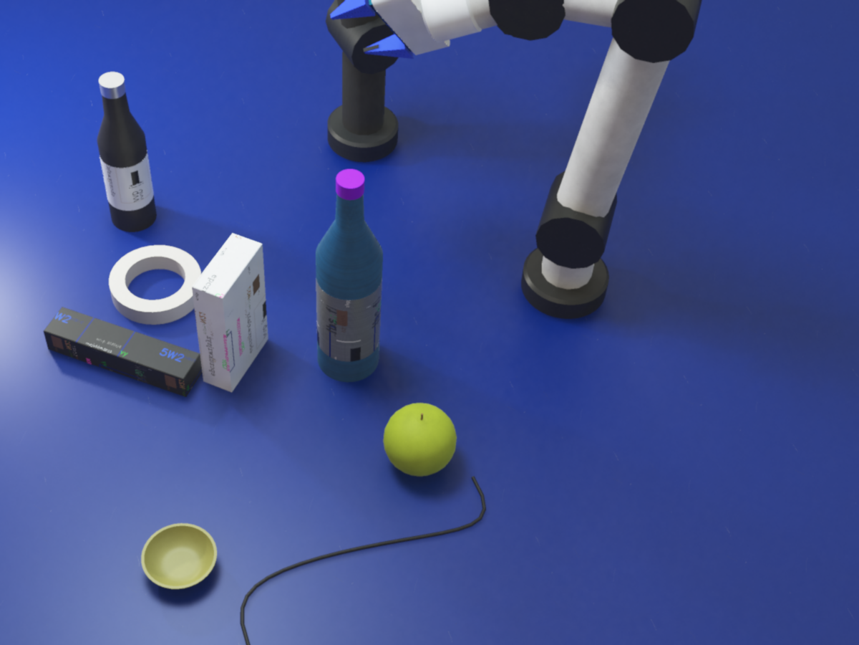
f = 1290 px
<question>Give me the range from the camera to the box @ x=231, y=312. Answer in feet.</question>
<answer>Close to 4.8ft.</answer>
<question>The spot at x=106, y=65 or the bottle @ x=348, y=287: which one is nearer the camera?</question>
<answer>The bottle @ x=348, y=287 is closer.</answer>
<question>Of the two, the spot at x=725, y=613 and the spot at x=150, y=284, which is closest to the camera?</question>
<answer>The nearer one is the spot at x=725, y=613.</answer>
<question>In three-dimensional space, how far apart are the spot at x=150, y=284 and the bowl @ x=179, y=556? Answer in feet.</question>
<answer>Straight line: 1.3ft.</answer>
